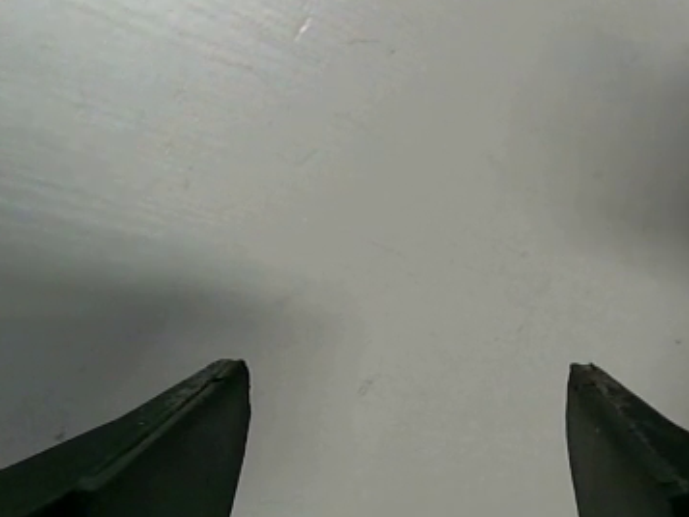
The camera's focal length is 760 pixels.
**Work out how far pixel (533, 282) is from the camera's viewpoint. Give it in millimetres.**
291 millimetres from the camera.

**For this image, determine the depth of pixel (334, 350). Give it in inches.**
10.2 inches.

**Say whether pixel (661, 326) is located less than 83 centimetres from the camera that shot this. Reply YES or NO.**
YES

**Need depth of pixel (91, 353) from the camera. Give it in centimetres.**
22.2 centimetres, roughly.

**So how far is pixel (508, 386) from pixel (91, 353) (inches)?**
6.3 inches

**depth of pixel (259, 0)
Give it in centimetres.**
Pixel (259, 0) sits about 21.4 centimetres away.

